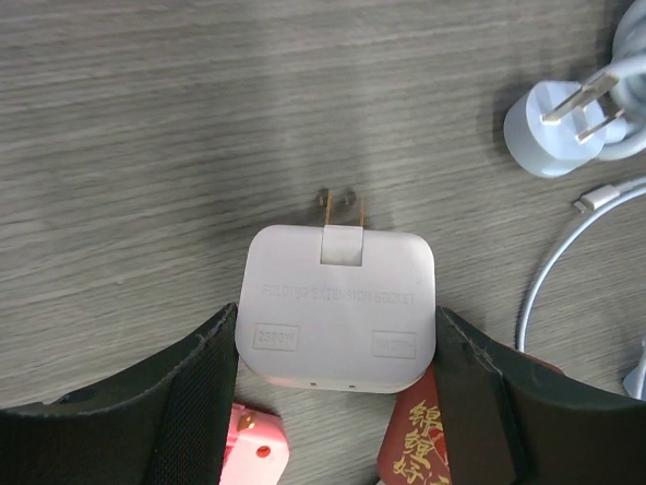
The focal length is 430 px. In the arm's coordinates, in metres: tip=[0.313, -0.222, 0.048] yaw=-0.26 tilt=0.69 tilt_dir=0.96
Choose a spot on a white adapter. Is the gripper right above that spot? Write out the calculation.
White adapter: pixel (338, 308)
Going straight down, the gripper lands at: (340, 317)
Gap right in the image ≈ -0.003 m
Gap up in the image ≈ 0.007 m
Image right, in the arm's axes = (cos(yaw), sin(yaw)) = (cos(-0.26), sin(-0.26)) = (0.966, -0.257)
Image up, in the arm's axes = (-sin(yaw), cos(yaw)) = (0.257, 0.966)
Move = gap right × image right + gap up × image up = -0.003 × (0.966, -0.257) + 0.007 × (0.257, 0.966) = (-0.001, 0.008) m
Goal = tip + move = (0.313, -0.222) + (-0.001, 0.008) = (0.312, -0.214) m
Distance to move = √((-0.001)² + 0.008²) = 0.008 m
Lined up (within 0.02 m)? 0.008 < 0.02, so yes
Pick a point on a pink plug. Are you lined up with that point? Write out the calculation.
Pink plug: pixel (255, 459)
Going straight down, the gripper lands at: (340, 317)
Gap right in the image ≈ -0.031 m
Gap up in the image ≈ -0.067 m
Image right, in the arm's axes = (cos(yaw), sin(yaw)) = (cos(-0.26), sin(-0.26)) = (0.966, -0.257)
Image up, in the arm's axes = (-sin(yaw), cos(yaw)) = (0.257, 0.966)
Move = gap right × image right + gap up × image up = -0.031 × (0.966, -0.257) + (-0.067) × (0.257, 0.966) = (-0.047, -0.057) m
Goal = tip + move = (0.313, -0.222) + (-0.047, -0.057) = (0.266, -0.279) m
Distance to move = √((-0.047)² + (-0.057)²) = 0.074 m
Lined up (within 0.02 m)? 0.074 ≥ 0.02, so no
